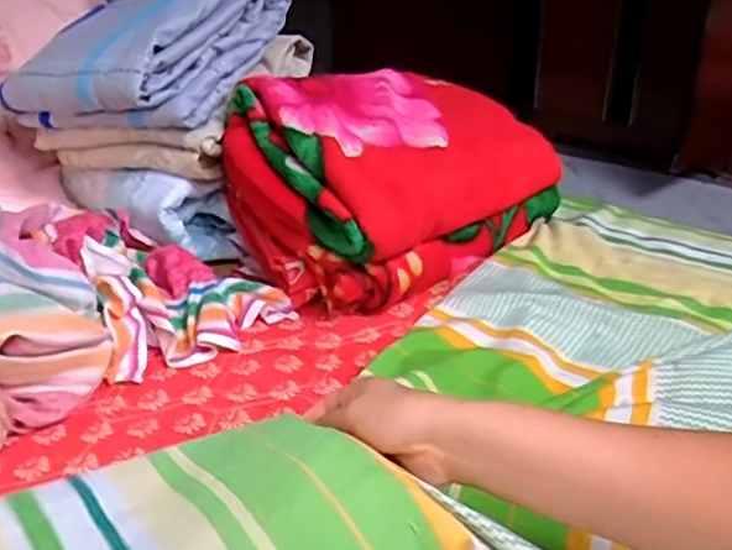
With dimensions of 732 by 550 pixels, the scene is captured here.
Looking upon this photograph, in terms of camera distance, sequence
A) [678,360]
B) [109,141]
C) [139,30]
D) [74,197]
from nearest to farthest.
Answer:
1. [678,360]
2. [139,30]
3. [109,141]
4. [74,197]

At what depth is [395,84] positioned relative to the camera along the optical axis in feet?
3.260

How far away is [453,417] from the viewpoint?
1.397 feet

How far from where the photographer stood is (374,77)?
0.974 metres

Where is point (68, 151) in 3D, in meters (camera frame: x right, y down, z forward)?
(-0.447, -0.186, 1.046)

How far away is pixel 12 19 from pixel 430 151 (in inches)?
34.98

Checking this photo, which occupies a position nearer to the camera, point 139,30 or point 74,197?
point 139,30

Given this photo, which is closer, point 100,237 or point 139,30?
point 100,237

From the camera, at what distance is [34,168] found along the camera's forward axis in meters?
1.143

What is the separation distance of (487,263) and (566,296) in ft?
0.406

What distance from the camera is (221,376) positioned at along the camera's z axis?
76.0 cm

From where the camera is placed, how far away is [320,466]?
1.334 feet

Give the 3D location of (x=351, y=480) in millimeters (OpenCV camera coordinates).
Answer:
(-8, 119, 402)

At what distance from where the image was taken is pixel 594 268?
0.896 m

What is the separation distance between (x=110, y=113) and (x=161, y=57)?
0.106m

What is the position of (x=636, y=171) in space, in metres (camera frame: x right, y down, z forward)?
(0.841, -0.323, 2.166)

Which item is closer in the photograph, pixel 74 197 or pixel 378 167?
pixel 378 167

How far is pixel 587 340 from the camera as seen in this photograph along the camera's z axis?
2.470ft

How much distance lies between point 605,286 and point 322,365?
353 millimetres

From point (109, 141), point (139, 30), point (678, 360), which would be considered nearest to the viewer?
point (678, 360)

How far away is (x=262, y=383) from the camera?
746 millimetres

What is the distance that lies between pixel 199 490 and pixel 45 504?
81 millimetres

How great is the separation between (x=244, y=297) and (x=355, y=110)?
0.287 meters
